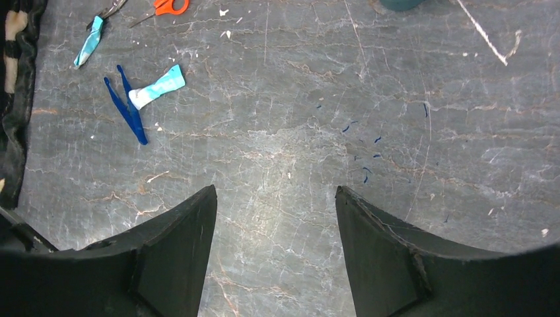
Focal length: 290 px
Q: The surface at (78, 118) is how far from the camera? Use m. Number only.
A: 0.371
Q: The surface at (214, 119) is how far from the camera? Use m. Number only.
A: 0.295
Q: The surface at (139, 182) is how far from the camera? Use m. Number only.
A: 0.329
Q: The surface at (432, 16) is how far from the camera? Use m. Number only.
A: 0.225
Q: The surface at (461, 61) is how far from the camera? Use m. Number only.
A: 0.217
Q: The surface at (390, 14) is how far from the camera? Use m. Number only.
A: 0.237
